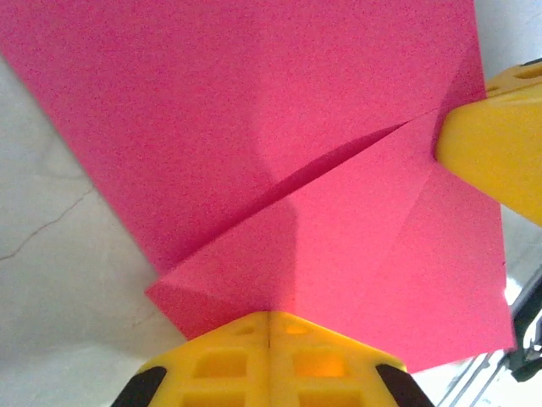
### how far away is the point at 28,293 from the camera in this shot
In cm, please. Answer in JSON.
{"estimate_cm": 7}

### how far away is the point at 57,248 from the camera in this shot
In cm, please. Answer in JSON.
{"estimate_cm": 7}

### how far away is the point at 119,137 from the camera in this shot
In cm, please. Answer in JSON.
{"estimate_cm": 7}

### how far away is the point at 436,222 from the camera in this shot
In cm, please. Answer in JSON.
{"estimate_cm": 13}

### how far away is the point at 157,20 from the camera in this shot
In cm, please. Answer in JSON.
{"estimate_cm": 7}

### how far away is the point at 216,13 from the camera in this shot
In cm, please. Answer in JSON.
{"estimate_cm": 7}

